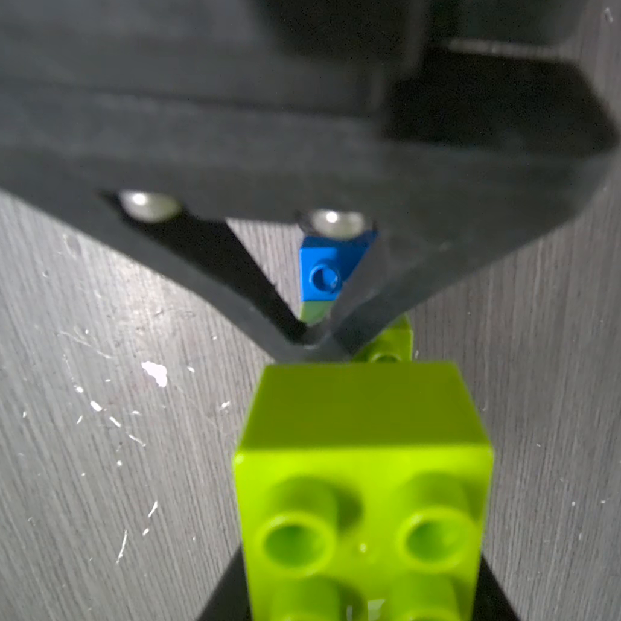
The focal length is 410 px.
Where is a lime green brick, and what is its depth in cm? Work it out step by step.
Location: (364, 456)
Endpoints: (238, 503), (487, 503)
Size in pixels = 487 - 238 = 249 px
Actual size ≈ 3.3 cm
Depth = focal length * actual size / size in pixels = 410 * 3.3 / 249 = 5.4 cm
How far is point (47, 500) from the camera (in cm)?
16.9
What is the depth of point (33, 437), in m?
0.158
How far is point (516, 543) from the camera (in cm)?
19.0
